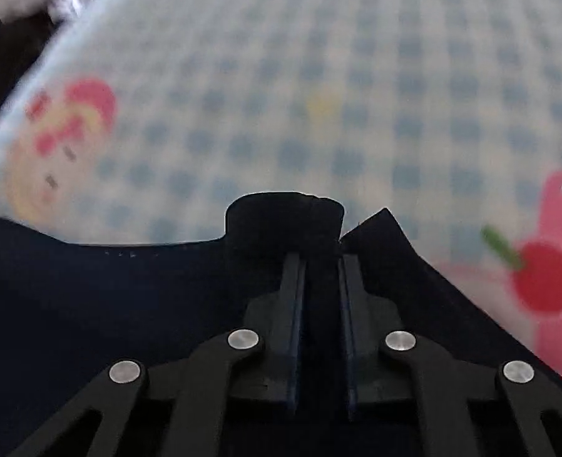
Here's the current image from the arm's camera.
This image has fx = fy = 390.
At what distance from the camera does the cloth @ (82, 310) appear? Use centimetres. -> 15.4 cm
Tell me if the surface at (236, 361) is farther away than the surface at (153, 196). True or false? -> False
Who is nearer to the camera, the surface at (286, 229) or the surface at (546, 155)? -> The surface at (286, 229)
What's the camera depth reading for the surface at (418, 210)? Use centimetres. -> 15.6 cm
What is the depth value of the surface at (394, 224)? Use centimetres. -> 15.1 cm
